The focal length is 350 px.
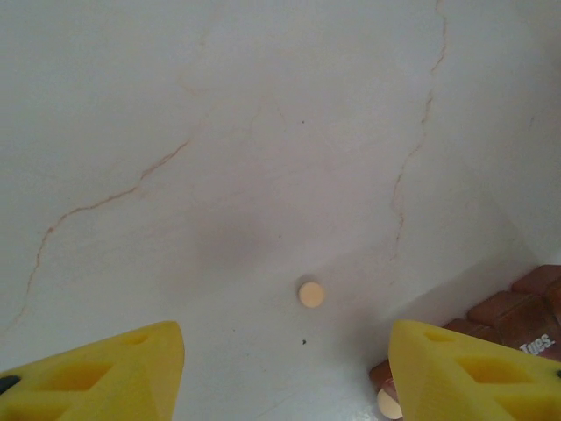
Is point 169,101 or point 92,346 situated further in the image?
point 169,101

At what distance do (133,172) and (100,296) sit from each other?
5.5 centimetres

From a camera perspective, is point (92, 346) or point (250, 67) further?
point (250, 67)

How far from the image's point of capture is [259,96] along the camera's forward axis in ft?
0.533

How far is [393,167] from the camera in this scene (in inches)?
6.69

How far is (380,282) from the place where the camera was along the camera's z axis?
16.4 cm

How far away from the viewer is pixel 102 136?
0.150 m

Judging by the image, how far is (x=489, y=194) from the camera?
17.7 centimetres

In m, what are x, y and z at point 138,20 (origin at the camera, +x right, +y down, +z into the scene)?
(-0.066, -0.087, 0.156)

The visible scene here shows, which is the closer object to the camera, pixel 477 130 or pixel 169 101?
pixel 169 101

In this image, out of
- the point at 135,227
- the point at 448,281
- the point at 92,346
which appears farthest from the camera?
the point at 448,281

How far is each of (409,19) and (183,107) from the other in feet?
0.411

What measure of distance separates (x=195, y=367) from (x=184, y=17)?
0.158 m

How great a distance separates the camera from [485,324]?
0.152 meters

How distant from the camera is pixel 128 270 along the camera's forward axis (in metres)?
0.147

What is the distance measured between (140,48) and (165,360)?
138 mm

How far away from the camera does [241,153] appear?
15.9 cm

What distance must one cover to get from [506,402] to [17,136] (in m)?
0.184

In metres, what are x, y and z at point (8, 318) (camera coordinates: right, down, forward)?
(-0.111, 0.044, 0.138)

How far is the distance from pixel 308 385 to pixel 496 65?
191mm

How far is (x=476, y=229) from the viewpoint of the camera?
0.174 m

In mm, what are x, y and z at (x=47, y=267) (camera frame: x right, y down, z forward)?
(-97, 24, 142)

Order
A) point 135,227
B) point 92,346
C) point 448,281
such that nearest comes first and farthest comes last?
point 92,346, point 135,227, point 448,281
